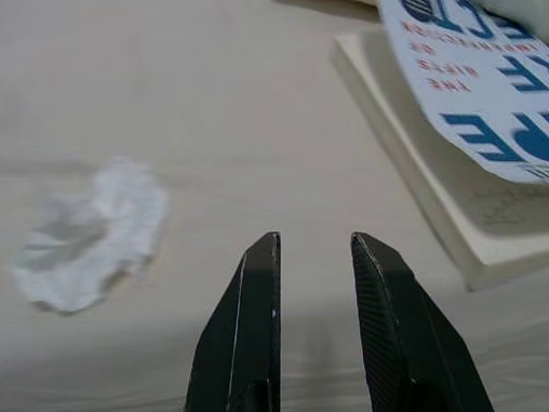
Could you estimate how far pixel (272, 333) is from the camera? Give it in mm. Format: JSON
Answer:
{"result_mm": 74}
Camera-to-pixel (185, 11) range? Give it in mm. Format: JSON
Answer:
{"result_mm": 413}
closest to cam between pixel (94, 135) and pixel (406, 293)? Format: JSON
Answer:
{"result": "pixel (406, 293)"}
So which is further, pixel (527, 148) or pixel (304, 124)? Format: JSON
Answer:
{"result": "pixel (304, 124)"}
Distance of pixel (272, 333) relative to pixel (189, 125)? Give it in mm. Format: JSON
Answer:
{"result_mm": 252}
